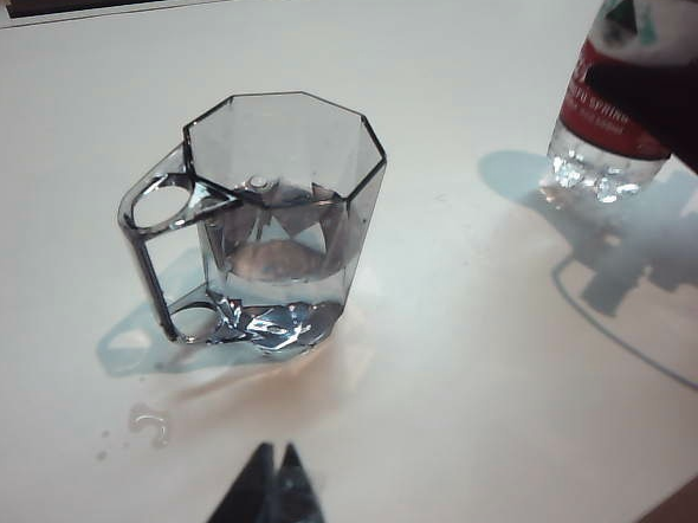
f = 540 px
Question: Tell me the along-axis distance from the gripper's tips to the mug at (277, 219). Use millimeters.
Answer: 108

